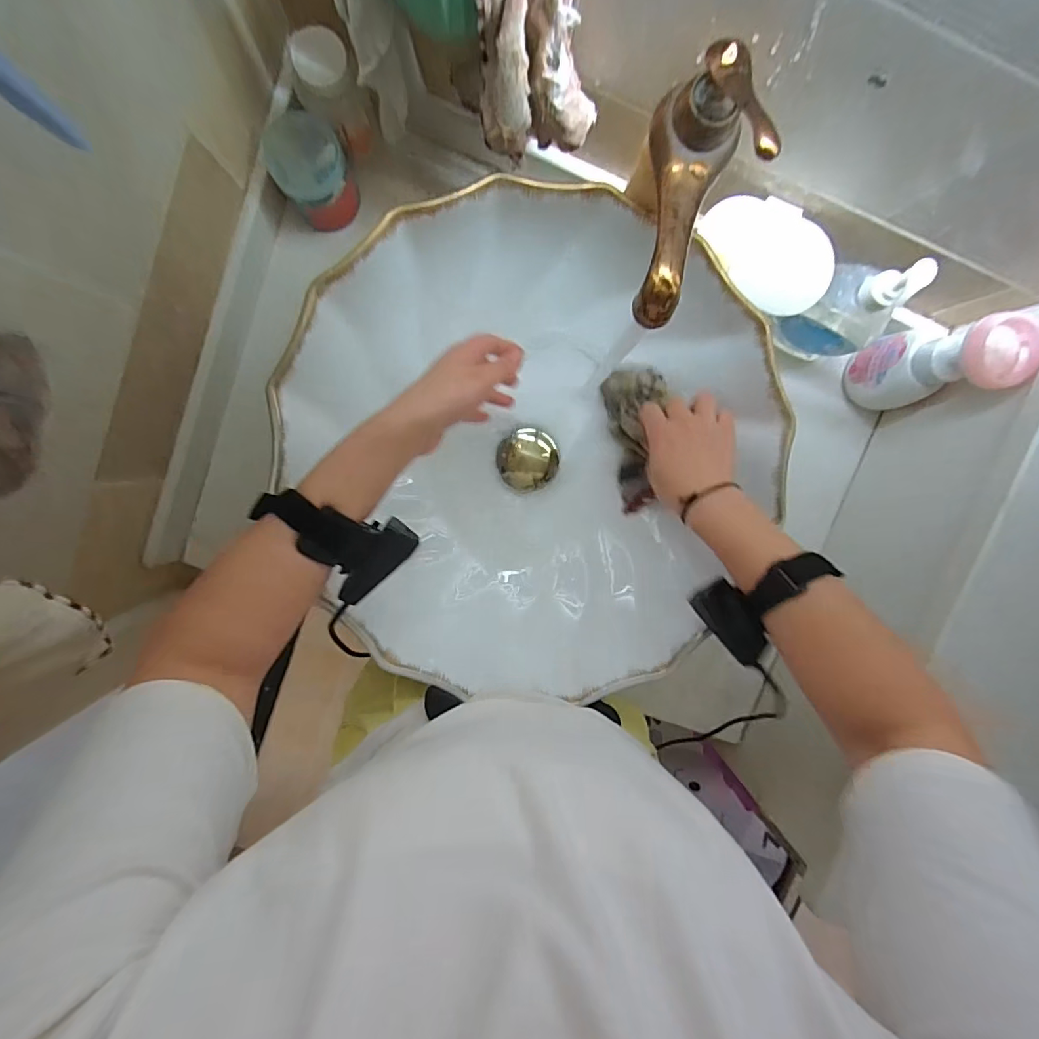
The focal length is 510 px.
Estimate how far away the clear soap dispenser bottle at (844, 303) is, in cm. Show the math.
Edge pixels: (803, 360), (926, 258)
Physical size ≈ 15.9 cm
Size in the image = √((926 − 803)² + (360 − 258)²) = 160 px
Depth = focal length × physical size ÷ size in the image = 510 × 15.9 ÷ 160 = 50.7 cm
